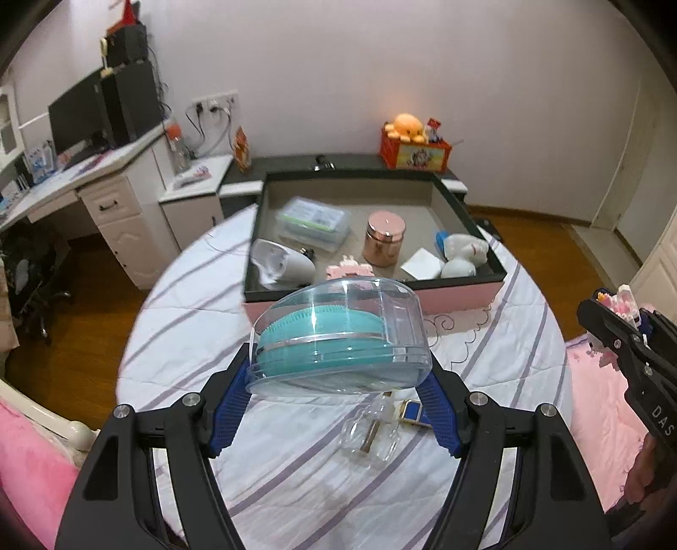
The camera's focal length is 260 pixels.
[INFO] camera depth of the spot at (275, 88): 38.9 inches
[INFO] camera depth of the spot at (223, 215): 42.4 inches
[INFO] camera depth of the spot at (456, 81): 38.8 inches
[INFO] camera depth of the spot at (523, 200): 63.8 inches
